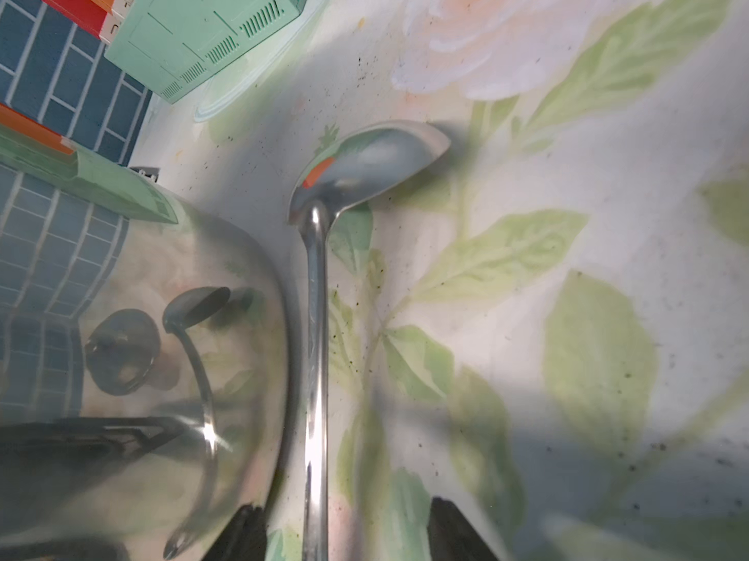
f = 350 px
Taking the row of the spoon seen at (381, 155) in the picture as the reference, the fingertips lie below it.
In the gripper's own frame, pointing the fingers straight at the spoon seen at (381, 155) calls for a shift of 1.5 centimetres to the right and 8.1 centimetres up.
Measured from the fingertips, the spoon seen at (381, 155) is 11.1 centimetres away.
